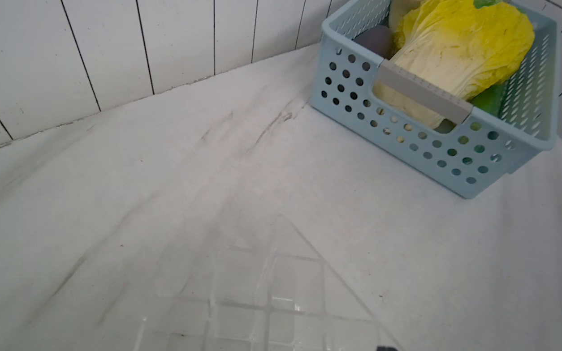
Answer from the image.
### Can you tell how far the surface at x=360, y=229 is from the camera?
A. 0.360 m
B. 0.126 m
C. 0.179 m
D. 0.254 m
D. 0.254 m

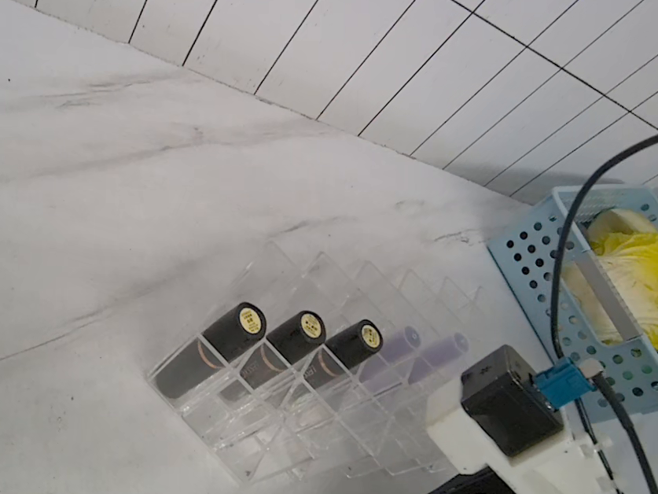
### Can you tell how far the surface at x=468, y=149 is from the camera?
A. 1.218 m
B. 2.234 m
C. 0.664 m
C. 0.664 m

